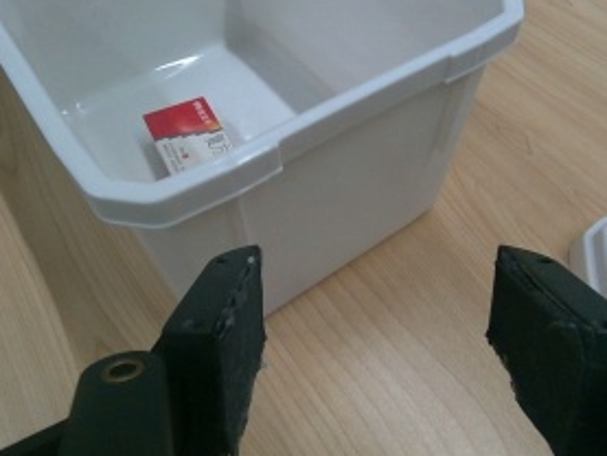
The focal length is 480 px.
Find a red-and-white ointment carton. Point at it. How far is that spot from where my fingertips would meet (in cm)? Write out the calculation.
Where the fingertips would meet: pixel (374, 281), depth ≈ 11.2 cm
Red-and-white ointment carton: pixel (191, 139), depth ≈ 28.2 cm
Forward = object depth − fingertip depth = 28.2 − 11.2 = 17.0 cm
Right of the fingertips ≈ -9.5 cm
Down from the fingertips ≈ -7.4 cm
Distance = √(forward² + right² + down²) = √(17.0² + (-9.5)² + (-7.4)²) = 20.8 cm
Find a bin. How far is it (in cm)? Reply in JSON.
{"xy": [331, 73], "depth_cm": 32.2}
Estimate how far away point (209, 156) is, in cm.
27.5
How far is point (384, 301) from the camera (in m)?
0.256
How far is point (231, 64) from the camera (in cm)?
35.8
